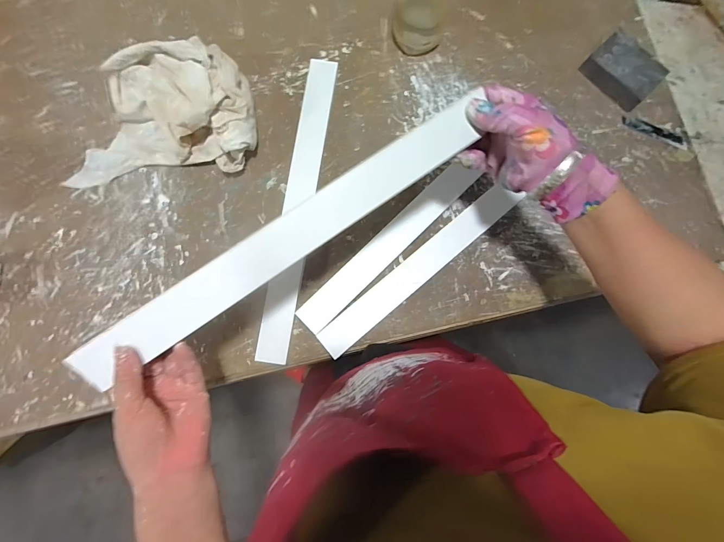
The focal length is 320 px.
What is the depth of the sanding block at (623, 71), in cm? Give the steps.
Endpoints: (597, 47), (649, 94)
True size ≈ 10.2 cm
Apparent size = √((649 - 597)² + (94 - 47)²) = 70 px
Depth = focal length × true size / apparent size = 320 × 10.2 / 70 = 46.6 cm
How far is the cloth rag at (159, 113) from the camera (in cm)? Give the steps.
Endpoints: (86, 150), (254, 150)
True size ≈ 22.0 cm
Apparent size = 254 - 86 = 168 px
Depth = focal length × true size / apparent size = 320 × 22.0 / 168 = 41.9 cm
